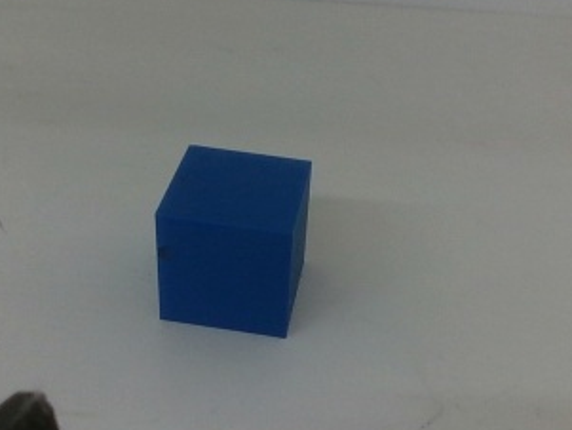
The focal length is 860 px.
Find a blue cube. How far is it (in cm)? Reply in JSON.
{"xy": [228, 238], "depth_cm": 30.0}
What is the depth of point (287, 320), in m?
0.323
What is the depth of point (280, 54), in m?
0.543
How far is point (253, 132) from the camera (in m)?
0.455
